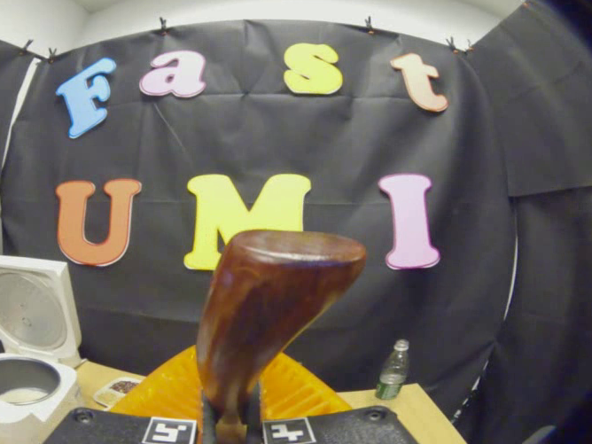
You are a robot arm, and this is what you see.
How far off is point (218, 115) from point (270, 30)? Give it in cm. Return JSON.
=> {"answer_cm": 44.6}
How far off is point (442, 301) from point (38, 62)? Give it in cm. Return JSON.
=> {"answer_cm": 183.9}
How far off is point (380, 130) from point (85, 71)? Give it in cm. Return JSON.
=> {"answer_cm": 105.2}
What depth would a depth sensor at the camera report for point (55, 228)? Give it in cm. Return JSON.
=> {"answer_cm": 64.0}
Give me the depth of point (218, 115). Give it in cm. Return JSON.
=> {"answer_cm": 76.3}
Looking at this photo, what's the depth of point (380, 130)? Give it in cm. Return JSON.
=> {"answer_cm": 79.9}
